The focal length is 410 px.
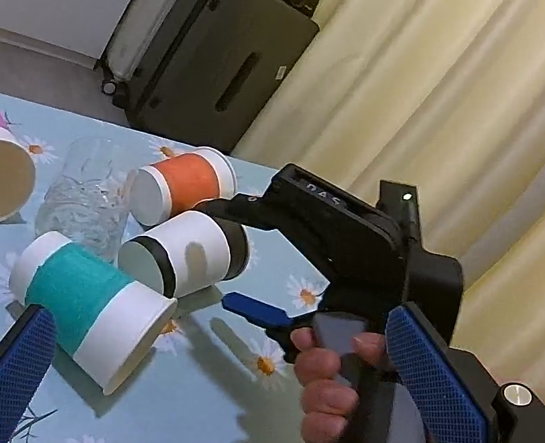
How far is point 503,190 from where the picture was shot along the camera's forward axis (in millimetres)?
822

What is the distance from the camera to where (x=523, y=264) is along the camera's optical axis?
81.6 cm

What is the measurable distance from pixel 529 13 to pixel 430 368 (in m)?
1.070

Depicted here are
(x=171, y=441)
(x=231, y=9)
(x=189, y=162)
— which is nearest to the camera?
(x=171, y=441)

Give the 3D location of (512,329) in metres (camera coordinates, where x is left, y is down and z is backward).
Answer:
(-0.559, 0.254, -0.821)

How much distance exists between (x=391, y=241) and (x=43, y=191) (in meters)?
0.283

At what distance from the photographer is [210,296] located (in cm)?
36.9

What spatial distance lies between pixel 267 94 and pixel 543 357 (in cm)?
111.8

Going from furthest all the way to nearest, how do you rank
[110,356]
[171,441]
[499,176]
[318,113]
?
1. [318,113]
2. [499,176]
3. [171,441]
4. [110,356]

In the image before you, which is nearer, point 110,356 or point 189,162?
point 110,356

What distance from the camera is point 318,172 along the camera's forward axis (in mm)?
1226

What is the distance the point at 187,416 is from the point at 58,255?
5.54 inches

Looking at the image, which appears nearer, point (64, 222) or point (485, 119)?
point (64, 222)

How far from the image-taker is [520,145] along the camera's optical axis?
2.611 feet

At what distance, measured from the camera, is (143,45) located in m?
1.304

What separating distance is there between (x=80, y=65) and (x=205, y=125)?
0.639m

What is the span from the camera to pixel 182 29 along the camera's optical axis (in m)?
1.144

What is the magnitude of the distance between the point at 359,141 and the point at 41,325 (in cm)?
112.1

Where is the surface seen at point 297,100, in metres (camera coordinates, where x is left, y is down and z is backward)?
(-0.084, -0.382, -1.283)

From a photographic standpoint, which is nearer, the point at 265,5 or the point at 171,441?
the point at 171,441

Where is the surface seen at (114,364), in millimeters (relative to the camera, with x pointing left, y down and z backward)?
(82, 78, -201)

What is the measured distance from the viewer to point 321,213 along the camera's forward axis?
23.3 cm

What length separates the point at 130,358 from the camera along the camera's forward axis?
21.1 cm
